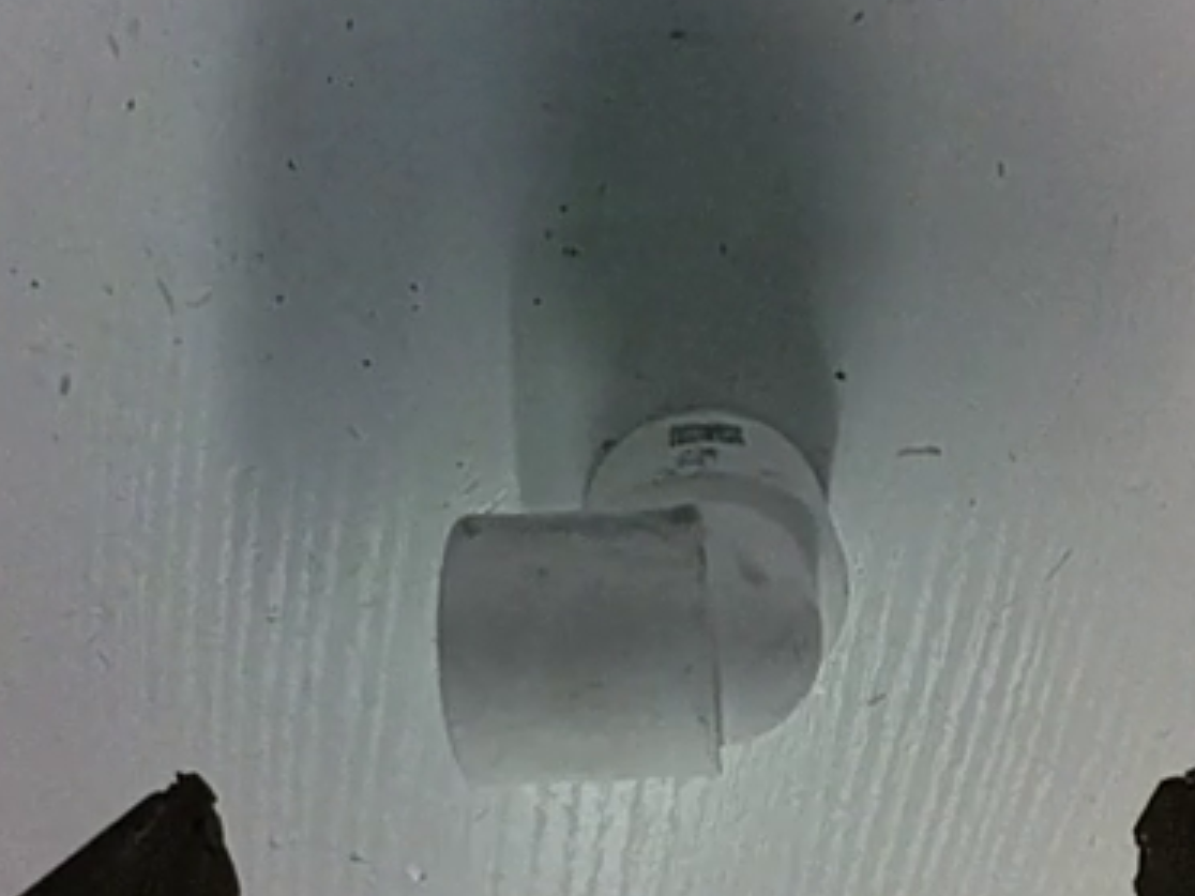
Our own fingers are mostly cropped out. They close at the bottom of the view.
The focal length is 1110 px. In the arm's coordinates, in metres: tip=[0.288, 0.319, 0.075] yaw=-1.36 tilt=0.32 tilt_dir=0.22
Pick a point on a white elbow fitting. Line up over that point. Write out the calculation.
White elbow fitting: pixel (637, 631)
Spot straight below the gripper: (697, 745)
Offset right in the image ≈ -0.007 m
Offset up in the image ≈ 0.013 m
Image right, in the arm's axes = (cos(yaw), sin(yaw)) = (cos(-1.36), sin(-1.36)) = (0.209, -0.978)
Image up, in the arm's axes = (-sin(yaw), cos(yaw)) = (0.978, 0.209)
Move = offset right · image right + offset up · image up = -0.007 · (0.209, -0.978) + 0.013 · (0.978, 0.209) = (0.011, 0.010) m
Target = tip + move = (0.288, 0.319) + (0.011, 0.010) = (0.299, 0.329) m
Distance to move = √(0.011² + 0.010²) = 0.015 m
Lined up before moving (within 0.02 m)? 0.015 < 0.02, so yes
